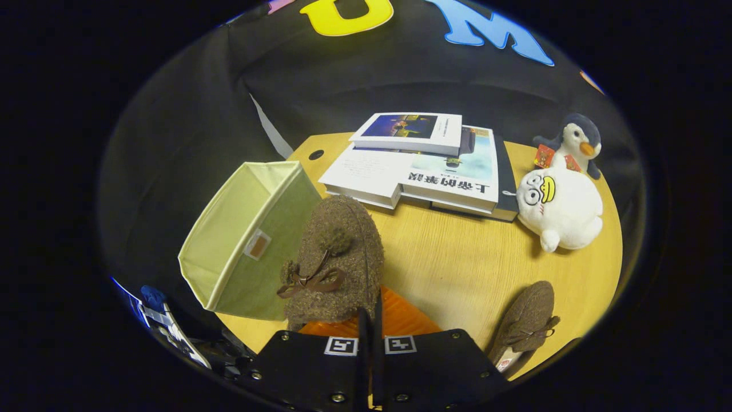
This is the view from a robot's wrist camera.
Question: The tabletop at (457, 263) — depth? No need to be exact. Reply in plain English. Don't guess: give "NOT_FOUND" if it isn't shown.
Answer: Estimated at 0.27 m.

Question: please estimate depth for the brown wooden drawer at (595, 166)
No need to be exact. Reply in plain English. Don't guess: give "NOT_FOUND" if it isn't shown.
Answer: NOT_FOUND

